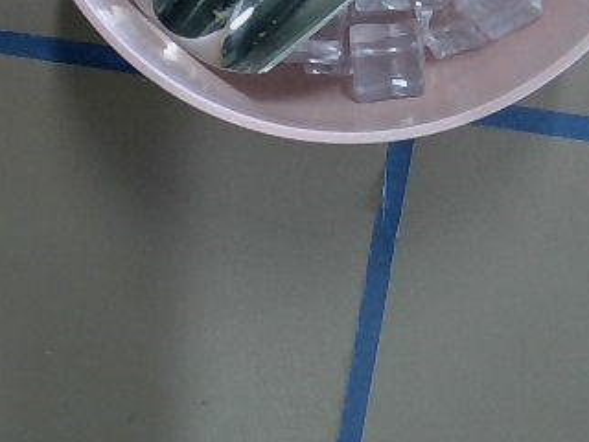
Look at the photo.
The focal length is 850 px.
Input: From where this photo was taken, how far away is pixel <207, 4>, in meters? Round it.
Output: about 0.29 meters
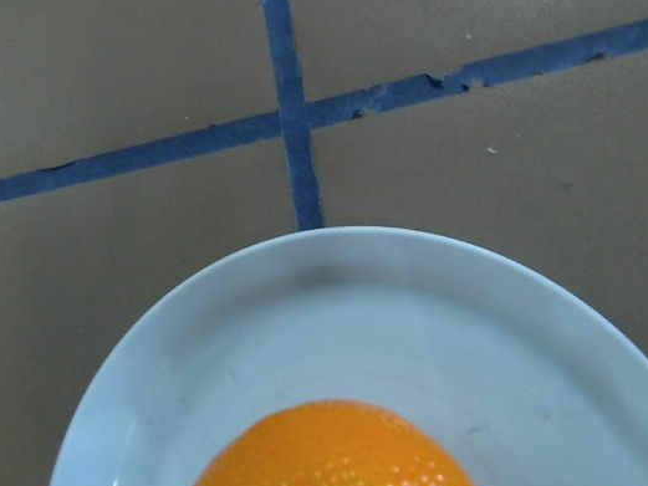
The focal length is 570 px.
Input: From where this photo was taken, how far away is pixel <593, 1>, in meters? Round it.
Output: about 0.19 meters
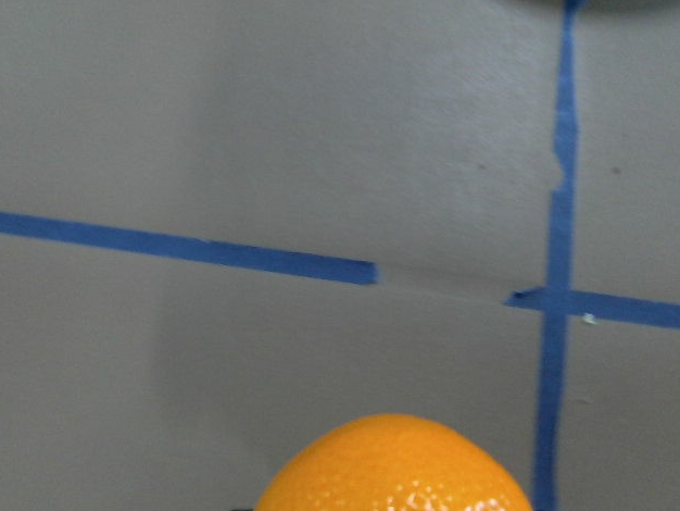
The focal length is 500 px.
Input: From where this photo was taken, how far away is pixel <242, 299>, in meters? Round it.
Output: about 0.22 meters
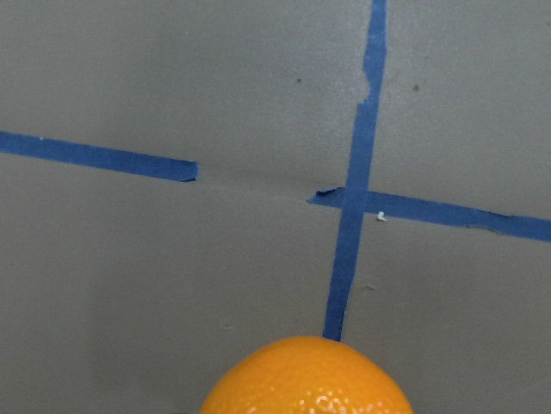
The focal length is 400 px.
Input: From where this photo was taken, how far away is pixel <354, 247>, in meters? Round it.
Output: about 0.17 meters
